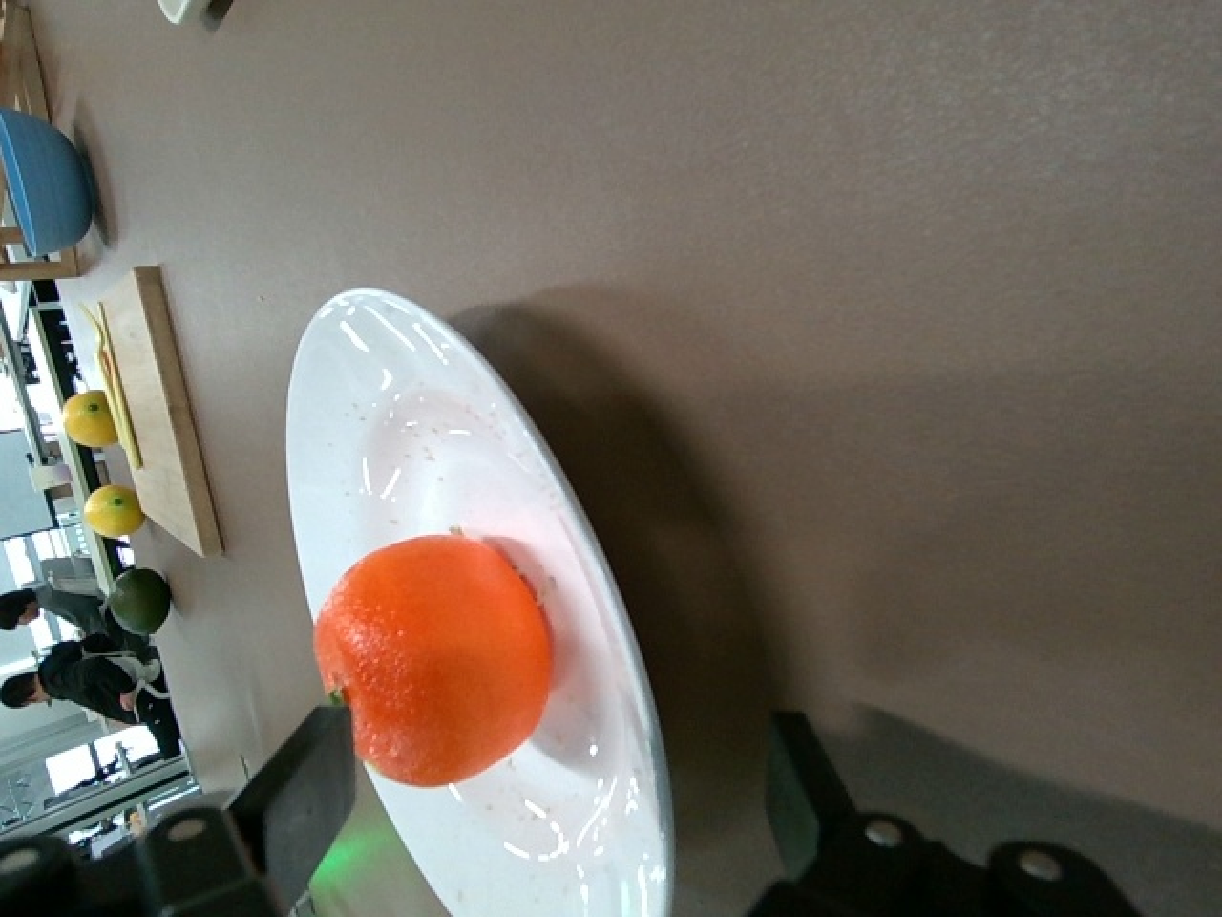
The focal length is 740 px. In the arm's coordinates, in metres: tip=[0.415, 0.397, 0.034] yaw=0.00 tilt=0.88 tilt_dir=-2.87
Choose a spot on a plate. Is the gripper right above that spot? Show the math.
Plate: at (401, 411)
Spot straight below the gripper: (691, 662)
Offset right in the image ≈ -0.120 m
Offset up in the image ≈ 0.046 m
Image right, in the arm's axes = (cos(yaw), sin(yaw)) = (cos(0.00), sin(0.00)) = (1.000, 0.000)
Image up, in the arm's axes = (-sin(yaw), cos(yaw)) = (0.000, 1.000)
Move = offset right · image right + offset up · image up = -0.120 · (1.000, 0.000) + 0.046 · (0.000, 1.000) = (-0.120, 0.046) m
Target = tip + move = (0.415, 0.397) + (-0.120, 0.046) = (0.295, 0.443) m
Distance to move = √((-0.120)² + 0.046²) = 0.129 m
Lined up (within 0.02 m)? 0.129 ≥ 0.02, so no
